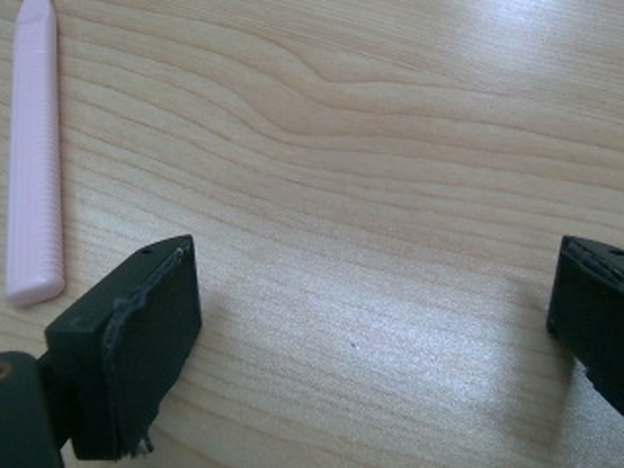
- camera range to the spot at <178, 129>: 0.133 m
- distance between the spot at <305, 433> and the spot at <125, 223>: 0.072 m
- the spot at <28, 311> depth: 0.108 m
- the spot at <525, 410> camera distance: 0.090 m
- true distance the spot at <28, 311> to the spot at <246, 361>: 0.056 m
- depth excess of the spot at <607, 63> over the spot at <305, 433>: 0.046 m
